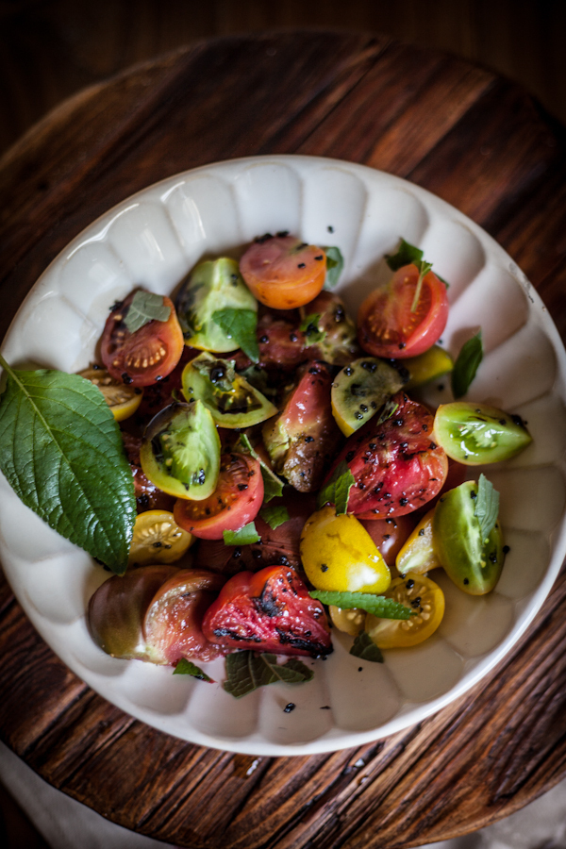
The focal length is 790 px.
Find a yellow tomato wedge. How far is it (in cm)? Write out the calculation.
Pixel: (341, 555)
Edges: (306, 522), (382, 591)
Size in the image = √((382 - 306)² + (591 - 522)²) = 103 px
Actual size ≈ 4.0 cm
Depth = focal length × actual size / size in the image = 790 × 4.0 / 103 = 30.7 cm
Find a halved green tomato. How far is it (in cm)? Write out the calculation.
Pixel: (466, 541)
Edges: (450, 490), (483, 594)
Size in the image = √((483 - 450)² + (594 - 490)²) = 109 px
Actual size ≈ 4.3 cm
Depth = focal length × actual size / size in the image = 790 × 4.3 / 109 = 31.2 cm
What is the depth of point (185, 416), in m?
0.311
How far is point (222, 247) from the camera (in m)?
0.356
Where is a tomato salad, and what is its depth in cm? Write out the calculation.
Pixel: (293, 463)
Edges: (241, 693), (335, 248)
Size in the image = √((335 - 241)² + (693 - 248)²) = 455 px
Actual size ≈ 18.5 cm
Depth = focal length × actual size / size in the image = 790 × 18.5 / 455 = 32.1 cm
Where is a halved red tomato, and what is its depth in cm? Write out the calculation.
Pixel: (268, 615)
Edges: (210, 605), (327, 624)
Size in the image = √((327 - 210)² + (624 - 605)²) = 119 px
Actual size ≈ 4.6 cm
Depth = focal length × actual size / size in the image = 790 × 4.6 / 119 = 30.5 cm
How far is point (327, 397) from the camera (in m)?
0.328
